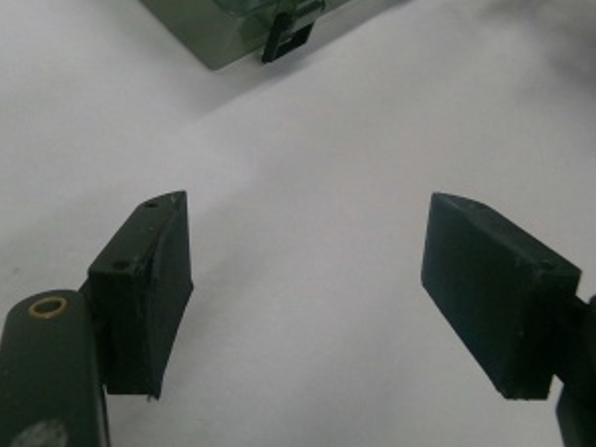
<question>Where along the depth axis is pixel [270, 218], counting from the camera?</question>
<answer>approx. 6.5 in</answer>
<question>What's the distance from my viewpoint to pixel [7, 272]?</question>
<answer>approx. 4.7 in</answer>
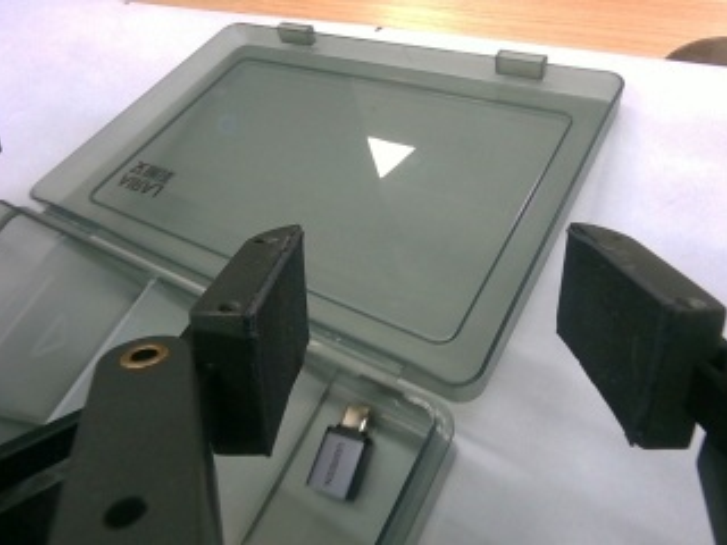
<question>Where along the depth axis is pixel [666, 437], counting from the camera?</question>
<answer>approx. 3.0 in</answer>
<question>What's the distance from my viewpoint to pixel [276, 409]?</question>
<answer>approx. 3.2 in</answer>
